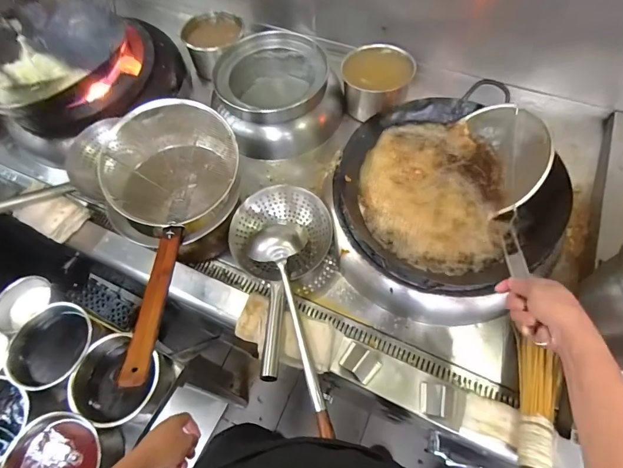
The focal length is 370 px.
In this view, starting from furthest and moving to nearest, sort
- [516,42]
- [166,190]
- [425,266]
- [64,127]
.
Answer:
[516,42], [64,127], [166,190], [425,266]

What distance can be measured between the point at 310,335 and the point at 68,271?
0.735m

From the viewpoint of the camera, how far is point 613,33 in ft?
3.424

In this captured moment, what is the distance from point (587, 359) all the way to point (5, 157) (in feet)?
4.512

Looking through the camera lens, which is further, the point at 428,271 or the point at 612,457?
the point at 428,271

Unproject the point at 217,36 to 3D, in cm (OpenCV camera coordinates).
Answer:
(-28.9, -60.6, 113.5)

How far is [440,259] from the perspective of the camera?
0.680m

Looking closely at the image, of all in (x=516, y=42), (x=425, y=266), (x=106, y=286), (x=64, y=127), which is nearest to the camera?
(x=425, y=266)

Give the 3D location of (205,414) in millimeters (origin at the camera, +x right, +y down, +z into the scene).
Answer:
(-346, 589, 1206)

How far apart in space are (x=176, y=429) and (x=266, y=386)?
88.8 cm

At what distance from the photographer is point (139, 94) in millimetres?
999

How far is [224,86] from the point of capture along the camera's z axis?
0.986 metres

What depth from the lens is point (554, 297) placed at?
50.7cm

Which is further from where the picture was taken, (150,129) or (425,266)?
(150,129)

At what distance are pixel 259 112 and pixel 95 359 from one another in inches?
26.81

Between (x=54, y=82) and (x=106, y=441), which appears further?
(x=54, y=82)

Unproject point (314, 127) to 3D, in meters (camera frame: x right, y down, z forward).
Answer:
(0.009, -0.299, 1.032)

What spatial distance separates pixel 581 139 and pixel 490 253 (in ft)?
1.897

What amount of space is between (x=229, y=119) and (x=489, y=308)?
80.7 centimetres

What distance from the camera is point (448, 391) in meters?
0.680

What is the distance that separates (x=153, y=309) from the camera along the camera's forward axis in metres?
0.612

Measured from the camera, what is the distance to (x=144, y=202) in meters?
0.836

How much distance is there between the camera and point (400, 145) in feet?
2.604
